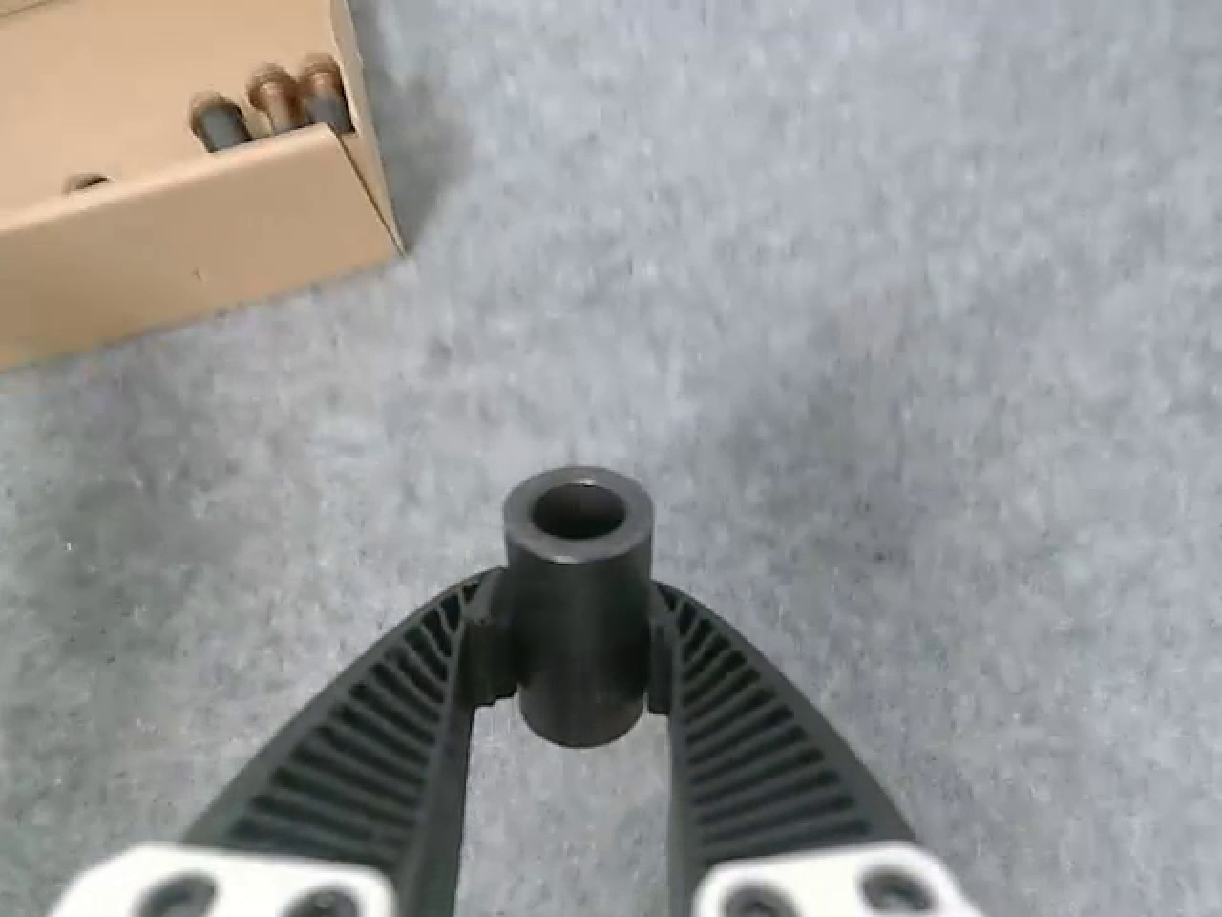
Point to a sleeve, then give the depth in centimetres. Answer: (577, 597), 11 cm
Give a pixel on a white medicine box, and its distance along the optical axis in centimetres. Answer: no white medicine box in this image
